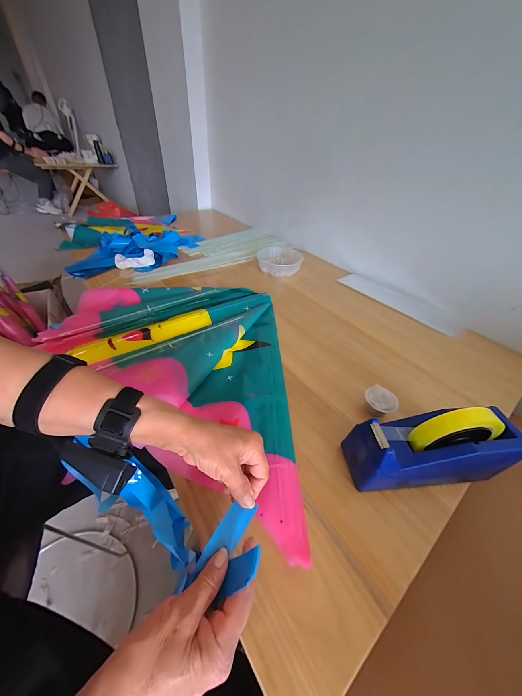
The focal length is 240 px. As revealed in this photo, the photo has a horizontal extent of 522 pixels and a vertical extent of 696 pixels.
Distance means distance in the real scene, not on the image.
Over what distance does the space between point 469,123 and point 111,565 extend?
1233 mm

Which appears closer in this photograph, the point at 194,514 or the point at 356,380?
the point at 194,514

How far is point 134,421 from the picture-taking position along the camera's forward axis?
24.0cm

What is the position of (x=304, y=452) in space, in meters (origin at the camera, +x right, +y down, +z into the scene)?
(0.066, 0.161, 0.362)

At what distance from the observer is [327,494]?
321mm

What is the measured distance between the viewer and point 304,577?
259 millimetres

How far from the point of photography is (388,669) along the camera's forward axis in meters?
0.26

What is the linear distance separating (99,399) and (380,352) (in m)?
0.54

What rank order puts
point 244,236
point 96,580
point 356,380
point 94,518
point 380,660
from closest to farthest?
point 380,660 → point 356,380 → point 96,580 → point 94,518 → point 244,236

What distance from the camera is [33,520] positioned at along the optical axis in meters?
0.33

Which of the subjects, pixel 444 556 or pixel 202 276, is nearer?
pixel 444 556

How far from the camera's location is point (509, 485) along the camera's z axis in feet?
1.29

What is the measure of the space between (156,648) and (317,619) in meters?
0.16

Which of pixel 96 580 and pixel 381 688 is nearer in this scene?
pixel 381 688

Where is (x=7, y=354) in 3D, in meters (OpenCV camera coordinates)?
(-0.239, 0.006, 0.222)

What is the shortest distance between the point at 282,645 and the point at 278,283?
74.9cm

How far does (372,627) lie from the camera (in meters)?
0.23

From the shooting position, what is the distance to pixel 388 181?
0.73m

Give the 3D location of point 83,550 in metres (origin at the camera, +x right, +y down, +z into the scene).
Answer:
(-0.490, 0.560, 0.651)

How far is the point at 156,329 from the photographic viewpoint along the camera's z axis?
1.708 feet

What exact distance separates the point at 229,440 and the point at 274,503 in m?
0.12

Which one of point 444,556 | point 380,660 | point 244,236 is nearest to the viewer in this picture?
point 380,660

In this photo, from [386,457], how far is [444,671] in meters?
0.22
